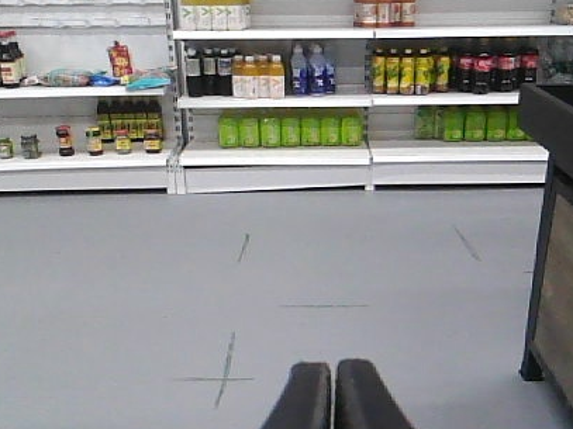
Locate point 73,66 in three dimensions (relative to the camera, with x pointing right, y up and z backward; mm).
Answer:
(-1017, 708, -3458)

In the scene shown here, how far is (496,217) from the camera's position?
111.77 inches

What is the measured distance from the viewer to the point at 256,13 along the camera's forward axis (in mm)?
3325

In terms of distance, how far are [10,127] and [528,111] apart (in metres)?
2.77

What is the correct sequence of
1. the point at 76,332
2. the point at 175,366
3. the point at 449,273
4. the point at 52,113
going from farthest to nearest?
1. the point at 52,113
2. the point at 449,273
3. the point at 76,332
4. the point at 175,366

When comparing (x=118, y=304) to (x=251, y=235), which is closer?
(x=118, y=304)

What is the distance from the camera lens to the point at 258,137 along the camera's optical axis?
3.34 meters

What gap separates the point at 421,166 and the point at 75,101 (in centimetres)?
170.0

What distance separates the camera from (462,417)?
159.8 centimetres

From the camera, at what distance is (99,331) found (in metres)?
2.06

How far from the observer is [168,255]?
2565mm

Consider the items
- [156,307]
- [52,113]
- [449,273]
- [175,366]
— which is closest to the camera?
[175,366]

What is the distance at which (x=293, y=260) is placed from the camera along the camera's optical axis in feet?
8.17

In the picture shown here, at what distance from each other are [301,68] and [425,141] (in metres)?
0.74

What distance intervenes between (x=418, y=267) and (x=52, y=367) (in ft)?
3.98

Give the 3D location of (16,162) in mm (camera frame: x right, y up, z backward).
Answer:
(-1218, 233, -3258)

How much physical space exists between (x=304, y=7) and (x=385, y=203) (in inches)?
40.11

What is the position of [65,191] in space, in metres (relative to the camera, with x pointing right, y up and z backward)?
(-1.012, 0.101, -3.284)

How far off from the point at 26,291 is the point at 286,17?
69.49 inches

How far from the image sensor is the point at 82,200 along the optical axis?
125.57 inches

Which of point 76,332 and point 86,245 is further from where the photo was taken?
point 86,245

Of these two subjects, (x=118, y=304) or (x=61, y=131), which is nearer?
(x=118, y=304)

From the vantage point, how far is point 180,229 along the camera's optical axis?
2.80m
